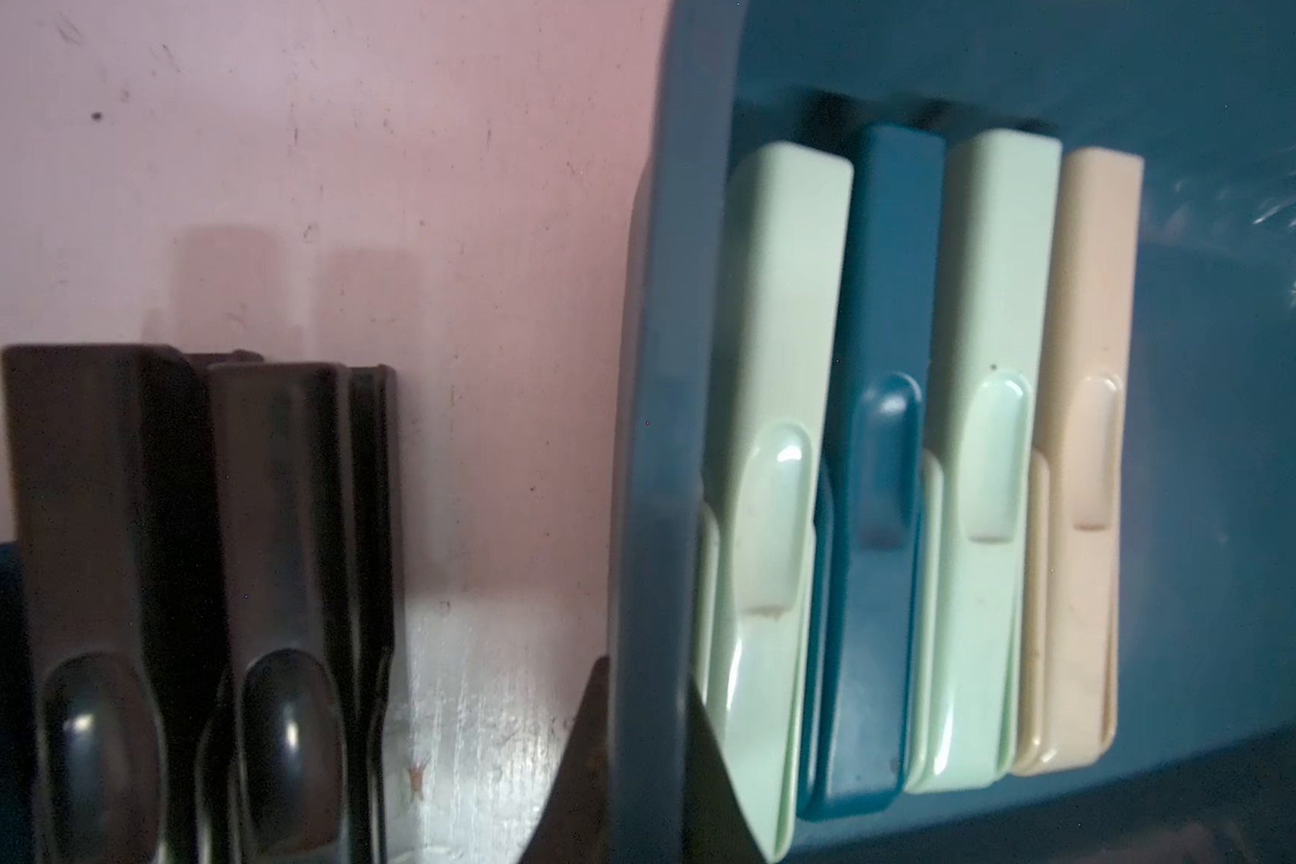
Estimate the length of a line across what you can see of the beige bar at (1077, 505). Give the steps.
Actual size ≈ 13.9 cm
Edge pixels: (1063, 769), (1098, 148)
Size in pixels = sqrt((1098 - 1063)^2 + (769 - 148)^2) = 622 px
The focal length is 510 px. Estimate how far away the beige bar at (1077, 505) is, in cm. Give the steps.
Distance = focal length * actual size / size in pixels = 510 * 13.9 / 622 = 11.4 cm
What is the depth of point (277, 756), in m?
0.086
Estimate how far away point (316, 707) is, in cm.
8.8
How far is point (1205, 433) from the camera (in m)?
0.162
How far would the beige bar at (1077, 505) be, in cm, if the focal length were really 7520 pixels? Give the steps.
Distance = focal length * actual size / size in pixels = 7520 * 13.9 / 622 = 168.1 cm
